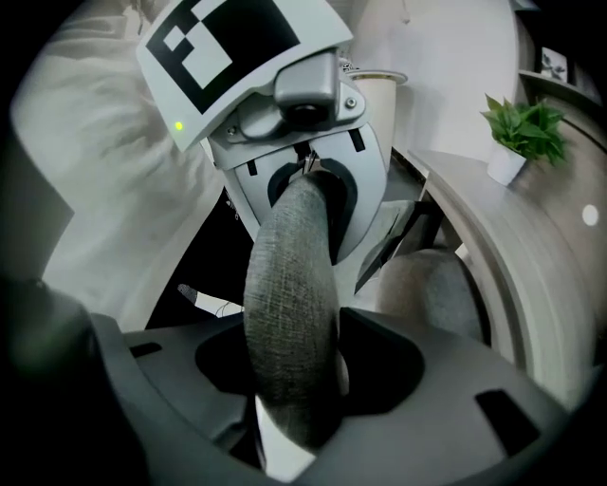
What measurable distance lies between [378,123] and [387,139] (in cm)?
12.6

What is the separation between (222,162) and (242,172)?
0.057 feet

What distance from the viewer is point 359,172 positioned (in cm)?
8.8

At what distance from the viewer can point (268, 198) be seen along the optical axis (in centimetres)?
10.4

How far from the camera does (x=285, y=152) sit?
87mm

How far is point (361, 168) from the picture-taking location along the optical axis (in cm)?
8.7

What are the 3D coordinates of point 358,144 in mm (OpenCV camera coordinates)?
(35, -63, 81)

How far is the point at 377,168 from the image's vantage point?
3.42 inches

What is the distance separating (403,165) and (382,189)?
1472mm

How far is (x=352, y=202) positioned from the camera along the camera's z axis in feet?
0.324

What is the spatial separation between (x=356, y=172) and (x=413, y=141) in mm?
1378

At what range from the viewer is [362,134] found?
3.00 inches

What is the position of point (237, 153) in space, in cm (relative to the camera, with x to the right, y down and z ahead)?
(-4.8, -6.0, 8.5)

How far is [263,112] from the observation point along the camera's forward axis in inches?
2.63

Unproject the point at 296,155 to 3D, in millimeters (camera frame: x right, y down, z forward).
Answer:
(-7, -57, 88)

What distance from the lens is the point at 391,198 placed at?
0.886m

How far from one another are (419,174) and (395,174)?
0.213 metres
